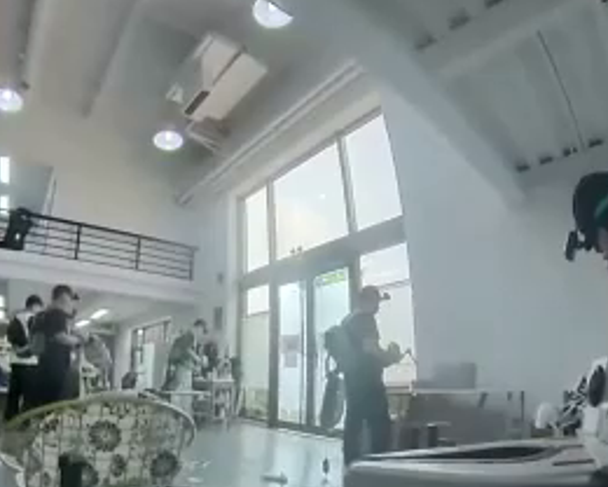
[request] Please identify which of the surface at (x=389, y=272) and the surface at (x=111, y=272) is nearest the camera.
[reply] surface at (x=389, y=272)
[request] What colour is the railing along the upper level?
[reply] The railing is black.
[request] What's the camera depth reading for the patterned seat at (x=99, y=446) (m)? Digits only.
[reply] 0.56
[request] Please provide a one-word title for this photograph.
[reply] Workshop
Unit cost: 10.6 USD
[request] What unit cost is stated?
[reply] The stated unit cost is 10.6 USD.
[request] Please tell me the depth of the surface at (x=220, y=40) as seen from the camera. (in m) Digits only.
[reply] 4.51
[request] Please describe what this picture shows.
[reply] The picture shows several people standing in a bright, high-ceilinged indoor space with tall windows, work tables and a railed upper level.
